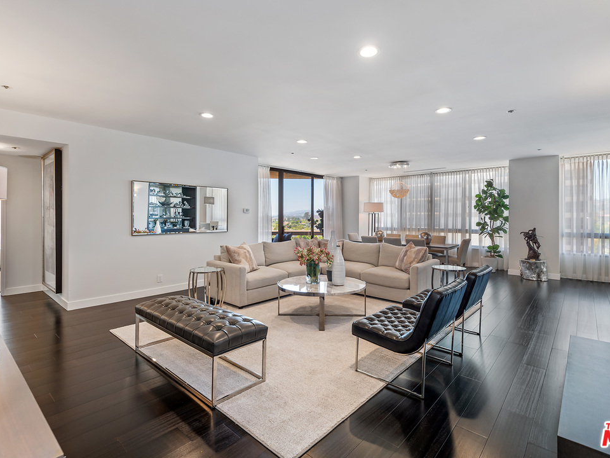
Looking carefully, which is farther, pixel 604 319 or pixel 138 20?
pixel 604 319

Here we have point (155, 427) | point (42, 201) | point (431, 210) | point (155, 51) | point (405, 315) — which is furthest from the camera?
point (431, 210)

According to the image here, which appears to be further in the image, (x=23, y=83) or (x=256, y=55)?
(x=23, y=83)

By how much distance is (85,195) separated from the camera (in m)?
4.63

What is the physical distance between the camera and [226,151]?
635 cm

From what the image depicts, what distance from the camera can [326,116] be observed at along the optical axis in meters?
4.11

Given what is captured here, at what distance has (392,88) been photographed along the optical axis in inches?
126

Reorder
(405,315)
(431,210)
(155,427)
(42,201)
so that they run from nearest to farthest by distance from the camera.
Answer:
1. (155,427)
2. (405,315)
3. (42,201)
4. (431,210)

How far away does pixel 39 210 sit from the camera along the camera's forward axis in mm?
5721

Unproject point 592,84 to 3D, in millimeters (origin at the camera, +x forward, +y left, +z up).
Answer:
(3062, -2804, 1409)

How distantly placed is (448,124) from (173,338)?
442 cm

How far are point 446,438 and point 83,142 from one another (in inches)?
213

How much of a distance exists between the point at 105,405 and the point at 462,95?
4.19 m

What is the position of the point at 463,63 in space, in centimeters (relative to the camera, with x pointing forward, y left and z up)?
(267, -134, 139)

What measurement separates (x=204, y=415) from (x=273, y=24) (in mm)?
2673

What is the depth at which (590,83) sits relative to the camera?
3049 millimetres

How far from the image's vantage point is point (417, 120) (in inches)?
168

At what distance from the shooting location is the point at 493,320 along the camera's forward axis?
4053mm

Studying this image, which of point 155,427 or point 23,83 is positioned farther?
point 23,83

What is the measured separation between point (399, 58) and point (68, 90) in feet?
10.6

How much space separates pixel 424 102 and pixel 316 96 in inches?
48.1

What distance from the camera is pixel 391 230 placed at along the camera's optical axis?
397 inches

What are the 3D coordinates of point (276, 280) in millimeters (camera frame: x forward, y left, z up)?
(4981, 445, -806)
